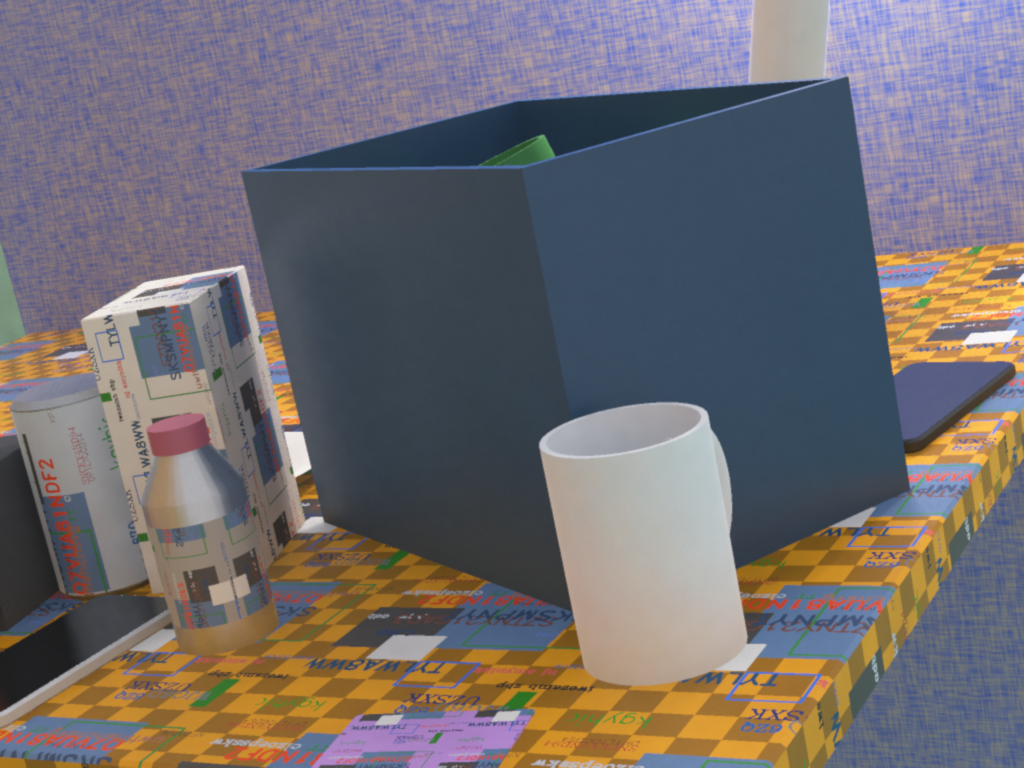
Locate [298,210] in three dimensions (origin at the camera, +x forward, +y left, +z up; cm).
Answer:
(96.6, 11.9, 9.7)

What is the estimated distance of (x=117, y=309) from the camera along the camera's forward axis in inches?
38.06

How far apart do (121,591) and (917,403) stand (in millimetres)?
481

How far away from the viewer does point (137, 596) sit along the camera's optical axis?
3.193 ft

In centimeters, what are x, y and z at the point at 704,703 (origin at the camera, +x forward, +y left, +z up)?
(71.8, -8.0, -13.2)

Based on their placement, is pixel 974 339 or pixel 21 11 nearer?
pixel 974 339

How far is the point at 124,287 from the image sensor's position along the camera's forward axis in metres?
1.913

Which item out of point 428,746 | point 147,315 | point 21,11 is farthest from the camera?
point 21,11

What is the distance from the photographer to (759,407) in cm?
85.4

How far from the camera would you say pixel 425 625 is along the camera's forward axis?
86.6 centimetres

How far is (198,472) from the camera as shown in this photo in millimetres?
871

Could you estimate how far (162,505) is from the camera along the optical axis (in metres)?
0.868

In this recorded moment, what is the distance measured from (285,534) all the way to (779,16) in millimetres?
504

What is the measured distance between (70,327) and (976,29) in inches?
42.07

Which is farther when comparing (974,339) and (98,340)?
(974,339)

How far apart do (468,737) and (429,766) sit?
0.085 ft

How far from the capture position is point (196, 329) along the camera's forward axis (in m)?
0.948
